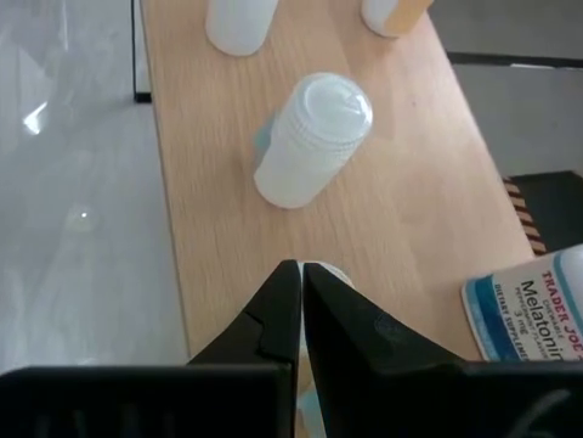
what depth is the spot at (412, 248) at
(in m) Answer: 0.20 metres
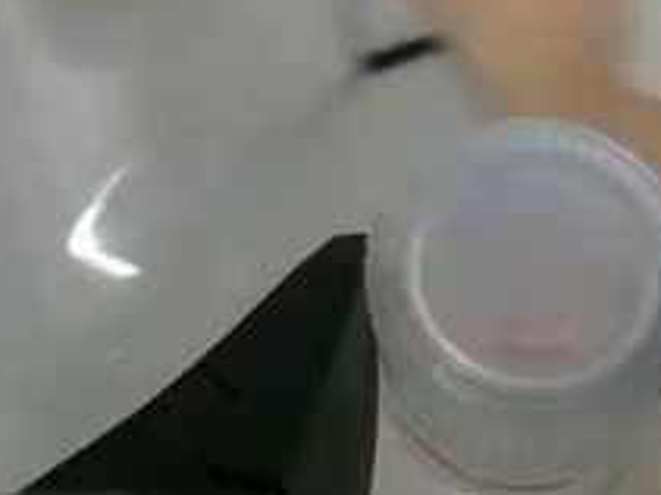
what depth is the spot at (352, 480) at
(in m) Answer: 0.08 metres
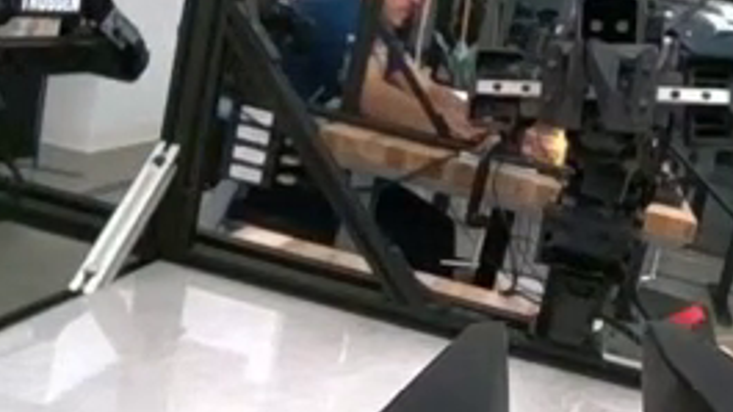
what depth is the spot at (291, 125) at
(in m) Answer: 0.80 metres
